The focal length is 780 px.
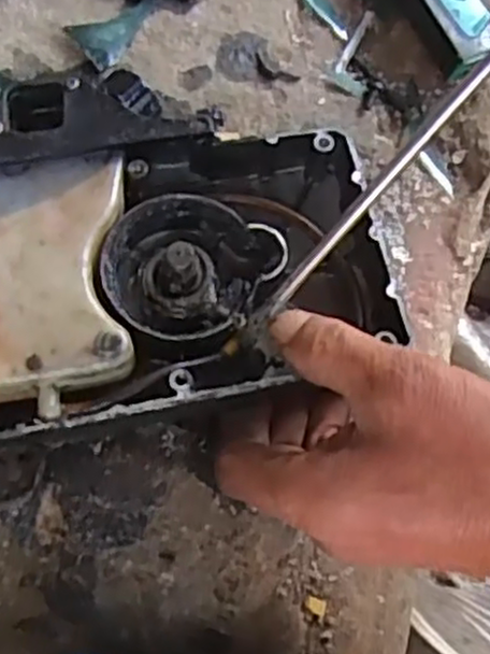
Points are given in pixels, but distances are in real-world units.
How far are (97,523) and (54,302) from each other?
0.104 metres

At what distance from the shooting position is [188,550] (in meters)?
0.352

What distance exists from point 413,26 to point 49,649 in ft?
1.153

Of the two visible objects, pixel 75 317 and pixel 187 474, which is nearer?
pixel 75 317

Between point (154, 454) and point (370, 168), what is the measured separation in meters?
0.184

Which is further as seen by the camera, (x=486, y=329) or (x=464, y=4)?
(x=486, y=329)

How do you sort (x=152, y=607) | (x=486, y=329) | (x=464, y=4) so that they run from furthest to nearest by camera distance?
(x=486, y=329) → (x=464, y=4) → (x=152, y=607)

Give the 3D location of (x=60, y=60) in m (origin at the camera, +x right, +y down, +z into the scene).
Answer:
(-0.095, -0.138, 0.387)

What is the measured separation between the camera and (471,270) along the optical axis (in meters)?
0.427

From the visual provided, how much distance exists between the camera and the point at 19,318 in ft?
0.999

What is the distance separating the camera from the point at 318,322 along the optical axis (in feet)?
1.002

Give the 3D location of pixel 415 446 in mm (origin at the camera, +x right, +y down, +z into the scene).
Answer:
(55, 39, 269)

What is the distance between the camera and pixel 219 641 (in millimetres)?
348

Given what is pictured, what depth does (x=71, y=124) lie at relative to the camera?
1.102ft

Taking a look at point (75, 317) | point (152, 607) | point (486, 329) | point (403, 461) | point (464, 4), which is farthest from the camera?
point (486, 329)

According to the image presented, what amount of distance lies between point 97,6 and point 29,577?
28.3 centimetres

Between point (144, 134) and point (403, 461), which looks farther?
point (144, 134)

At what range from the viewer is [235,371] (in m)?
0.327

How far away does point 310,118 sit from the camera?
1.318 feet

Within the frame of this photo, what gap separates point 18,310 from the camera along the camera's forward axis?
30.5 cm

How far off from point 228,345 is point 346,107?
161mm

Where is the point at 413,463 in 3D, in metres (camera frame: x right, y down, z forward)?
(0.054, 0.044, 0.268)

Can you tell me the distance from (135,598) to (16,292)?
14.3 cm
